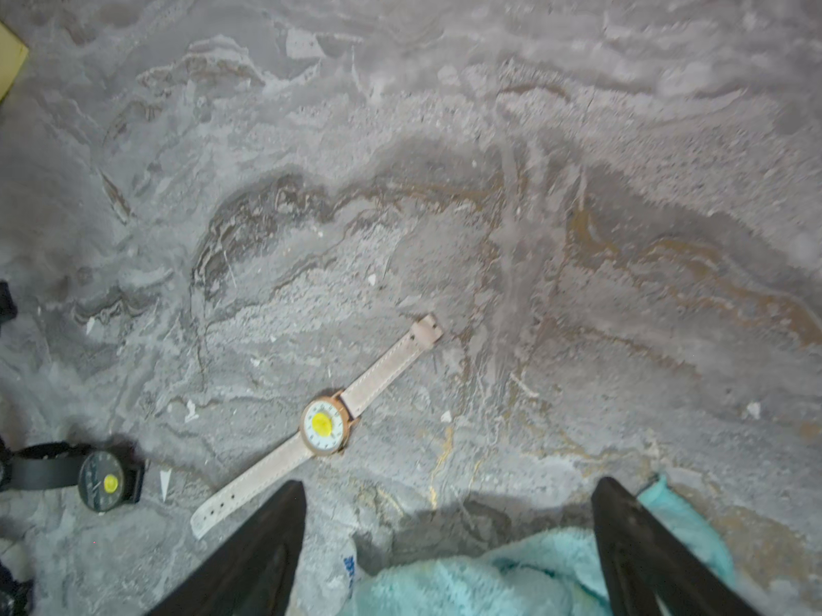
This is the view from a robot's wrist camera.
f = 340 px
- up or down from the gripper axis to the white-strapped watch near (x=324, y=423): Down.
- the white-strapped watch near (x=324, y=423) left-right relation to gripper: Left.
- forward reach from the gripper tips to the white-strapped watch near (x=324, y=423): 9.0cm.
